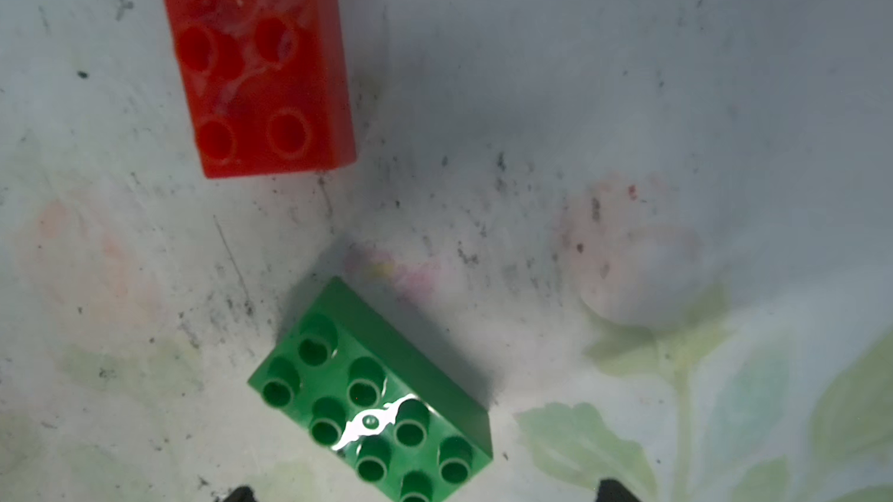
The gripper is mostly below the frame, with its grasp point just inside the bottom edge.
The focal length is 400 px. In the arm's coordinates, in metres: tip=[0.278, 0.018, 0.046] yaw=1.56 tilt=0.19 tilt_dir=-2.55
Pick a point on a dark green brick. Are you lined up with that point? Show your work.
Dark green brick: pixel (373, 402)
Spot straight below the gripper: (424, 450)
Gap right in the picture ≈ -0.013 m
Gap up in the picture ≈ 0.016 m
Picture right, in the arm's axes = (cos(yaw), sin(yaw)) = (cos(1.56), sin(1.56)) = (0.011, 1.000)
Picture up, in the arm's axes = (-sin(yaw), cos(yaw)) = (-1.000, 0.011)
Move = gap right × picture right + gap up × picture up = -0.013 × (0.011, 1.000) + 0.016 × (-1.000, 0.011) = (-0.016, -0.013) m
Target = tip + move = (0.278, 0.018) + (-0.016, -0.013) = (0.262, 0.005) m
Distance to move = √((-0.016)² + (-0.013)²) = 0.021 m
Lined up (within 0.02 m)? 0.021 ≥ 0.02, so no
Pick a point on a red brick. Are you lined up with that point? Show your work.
Red brick: pixel (255, 48)
Spot straight below the gripper: (424, 450)
Gap right in the picture ≈ -0.035 m
Gap up in the picture ≈ 0.093 m
Picture right, in the arm's axes = (cos(yaw), sin(yaw)) = (cos(1.56), sin(1.56)) = (0.011, 1.000)
Picture up, in the arm's axes = (-sin(yaw), cos(yaw)) = (-1.000, 0.011)
Move = gap right × picture right + gap up × picture up = -0.035 × (0.011, 1.000) + 0.093 × (-1.000, 0.011) = (-0.093, -0.034) m
Target = tip + move = (0.278, 0.018) + (-0.093, -0.034) = (0.185, -0.016) m
Distance to move = √((-0.093)² + (-0.034)²) = 0.099 m
Lined up (within 0.02 m)? 0.099 ≥ 0.02, so no
